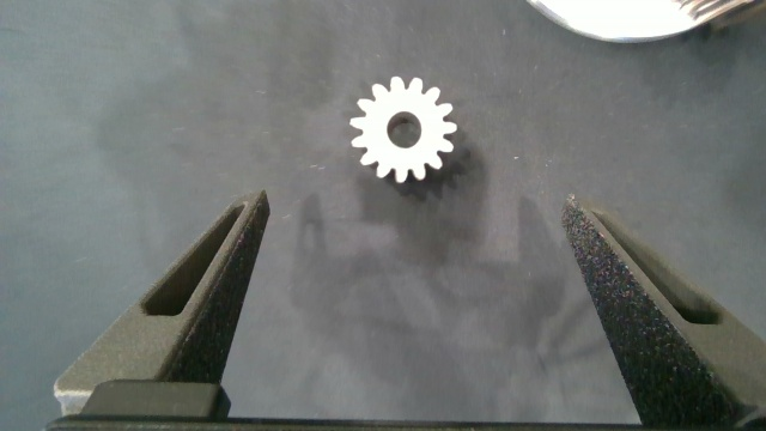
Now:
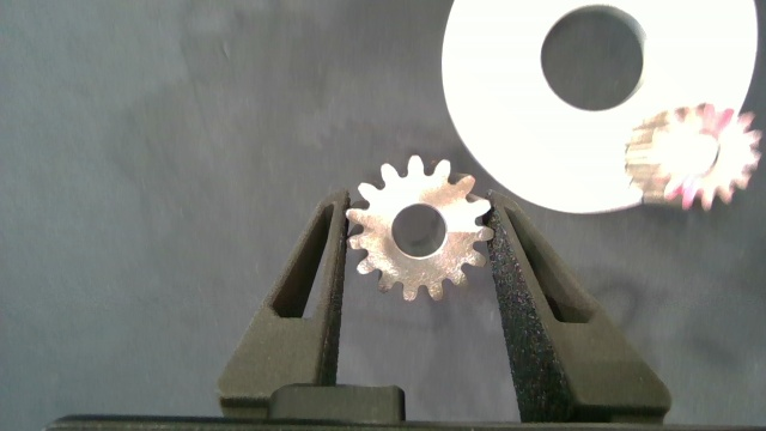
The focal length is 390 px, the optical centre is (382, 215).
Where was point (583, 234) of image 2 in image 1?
[615, 76]
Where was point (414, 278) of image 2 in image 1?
moved
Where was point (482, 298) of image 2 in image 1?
[502, 142]
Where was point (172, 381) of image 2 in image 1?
[153, 221]
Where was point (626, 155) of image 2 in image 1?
out of view
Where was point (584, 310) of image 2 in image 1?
on the gripper
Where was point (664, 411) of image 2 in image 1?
on the gripper
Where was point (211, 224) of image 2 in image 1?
[208, 42]
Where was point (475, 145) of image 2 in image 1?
out of view
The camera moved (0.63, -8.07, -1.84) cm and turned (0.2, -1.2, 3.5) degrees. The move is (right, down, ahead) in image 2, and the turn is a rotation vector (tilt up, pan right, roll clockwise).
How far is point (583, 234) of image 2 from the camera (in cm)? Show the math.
Same point in image 1: (615, 76)
Lens distortion: small
Corrected for the turn = (615, 76) rotated by (-0.2, 1.2, -3.5) degrees = (617, 61)
Shift in y = 61 - 234 = -173 px
Pixels from centre = 61 - 215 = -154 px
Depth = (focal length × move down - pixels from centre × move ahead) / shift = (390 × (-8.07) - (-154) × (-1.84)) / (-173) = (-3147.3 - 283.36) / (-173) = -3430.66 / (-173) = 19.8 cm
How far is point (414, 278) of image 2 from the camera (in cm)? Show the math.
Same point in image 1: it moved, so can't triangulate
Depth by eye ≈ 10.9 cm
